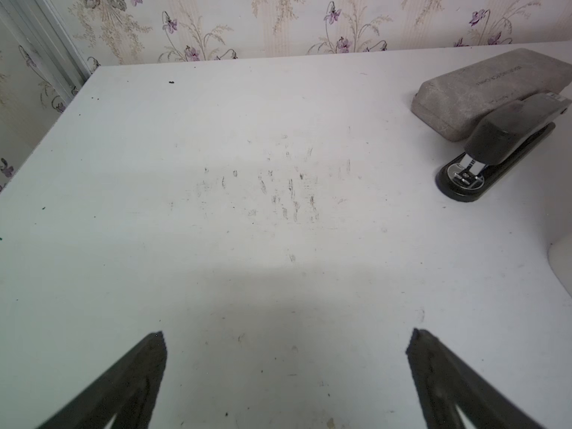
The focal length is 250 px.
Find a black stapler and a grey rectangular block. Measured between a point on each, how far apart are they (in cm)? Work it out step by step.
Black stapler: pixel (510, 131), depth ~ 17.2 cm
Grey rectangular block: pixel (458, 97), depth ~ 24.2 cm
Difference in the image plane ~ 5.1 cm
Depth difference = 24.2 - 17.2 = 7.0 cm
Straight-line distance = sqrt(difference in the image plane**2 + depth difference**2) = sqrt(5.1**2 + 7.0**2) = 8.7 cm
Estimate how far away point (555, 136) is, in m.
0.254
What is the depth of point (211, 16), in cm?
35.6
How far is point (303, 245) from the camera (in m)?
0.195
